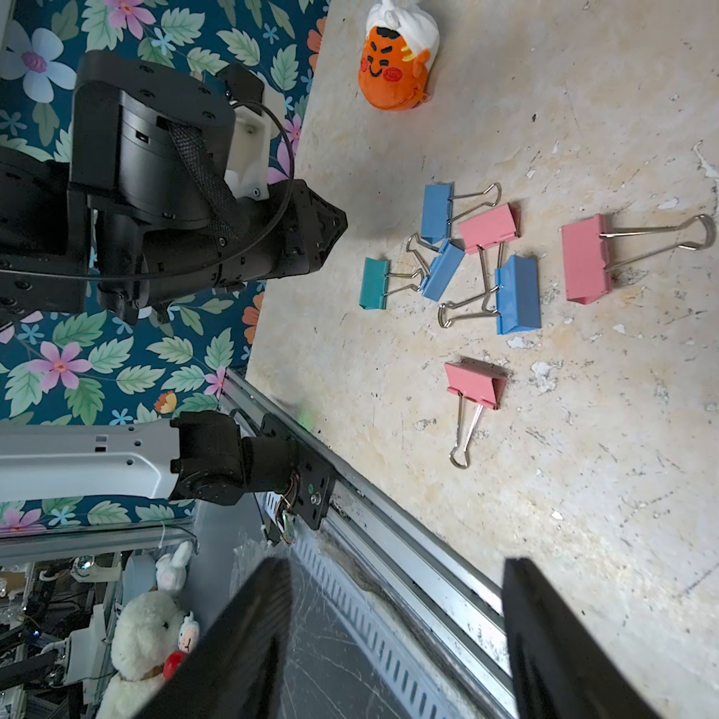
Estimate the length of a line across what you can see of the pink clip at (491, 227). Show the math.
Actual size ≈ 4.5 cm
Edges: (462, 238), (514, 220)
Size in pixels = √((514 − 462)² + (238 − 220)²) = 55 px
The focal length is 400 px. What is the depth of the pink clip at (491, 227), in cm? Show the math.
Distance from the camera = focal length × actual size ÷ size in pixels = 400 × 4.5 ÷ 55 = 32.7 cm
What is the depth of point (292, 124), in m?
0.764
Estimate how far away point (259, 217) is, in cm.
27.4
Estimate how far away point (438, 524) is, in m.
0.338
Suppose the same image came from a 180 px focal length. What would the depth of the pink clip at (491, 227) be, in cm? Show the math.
Distance from the camera = focal length × actual size ÷ size in pixels = 180 × 4.5 ÷ 55 = 14.7 cm
